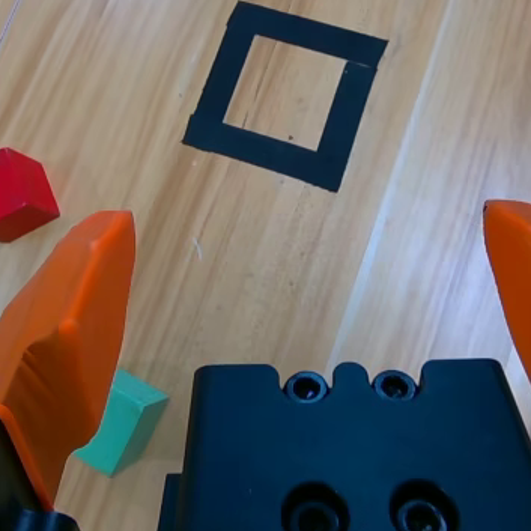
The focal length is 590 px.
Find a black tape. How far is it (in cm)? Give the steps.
Location: (321, 167)
Edges: (212, 68), (359, 117)
Apparent size = sqrt((359 - 212)^2 + (117 - 68)^2) = 155 px
Physical size ≈ 10.0 cm
Depth = focal length * physical size / apparent size = 590 * 10.0 / 155 = 38.1 cm
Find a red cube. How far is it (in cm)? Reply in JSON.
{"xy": [2, 193], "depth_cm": 34.4}
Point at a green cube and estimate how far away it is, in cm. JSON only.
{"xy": [133, 411], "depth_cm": 30.5}
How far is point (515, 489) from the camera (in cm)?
6.5
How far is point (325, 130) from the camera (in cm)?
36.3
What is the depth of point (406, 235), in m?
0.343
